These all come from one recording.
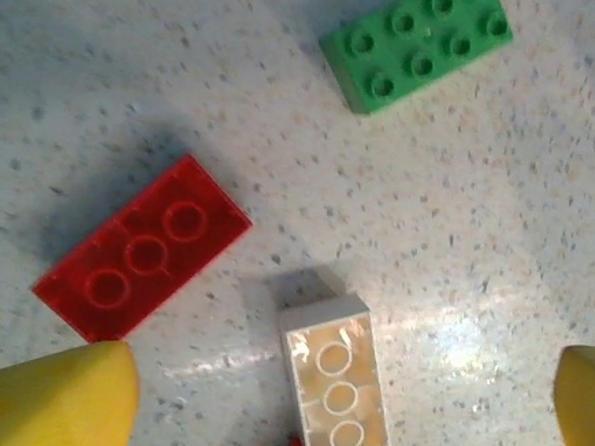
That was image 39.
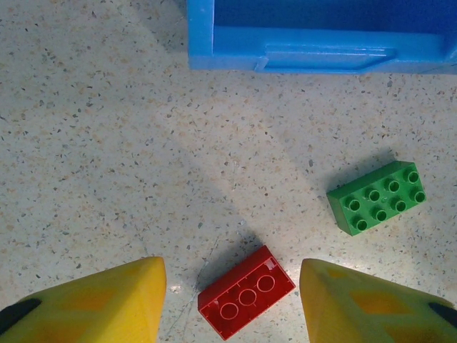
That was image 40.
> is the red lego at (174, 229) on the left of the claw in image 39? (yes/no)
Yes.
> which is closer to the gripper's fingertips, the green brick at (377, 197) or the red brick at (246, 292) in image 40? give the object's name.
The red brick.
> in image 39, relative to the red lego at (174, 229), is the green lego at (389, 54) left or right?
Right.
